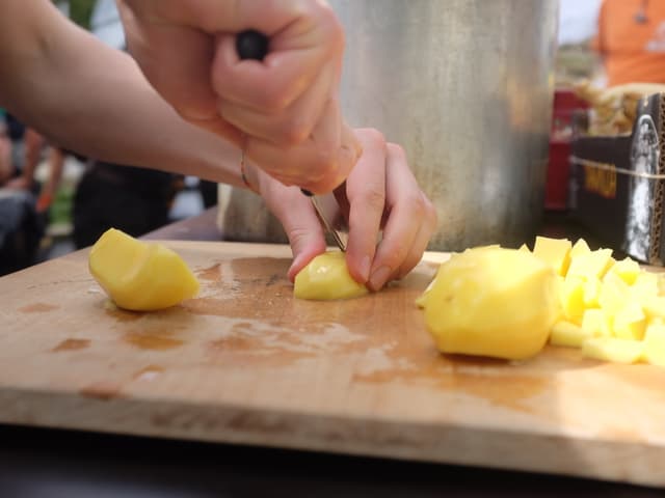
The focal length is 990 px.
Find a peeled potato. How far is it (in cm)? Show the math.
Position in the image: (493, 304)
Endpoints: (425, 310), (558, 297)
Size in the image = sqrt((558 - 425)^2 + (310 - 297)^2) = 134 px
True size: about 8.0 cm
Depth = focal length * true size / size in the image = 990 * 8.0 / 134 = 59.1 cm
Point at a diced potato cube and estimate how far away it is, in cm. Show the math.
Position in the image: (613, 350)
Endpoints: (582, 347), (642, 352)
Size in the image = sqrt((642 - 582)^2 + (352 - 347)^2) = 60 px
True size: about 3.7 cm
Depth = focal length * true size / size in the image = 990 * 3.7 / 60 = 61.0 cm
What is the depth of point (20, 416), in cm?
53.7
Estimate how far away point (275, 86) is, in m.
0.500
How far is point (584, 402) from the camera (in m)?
0.544
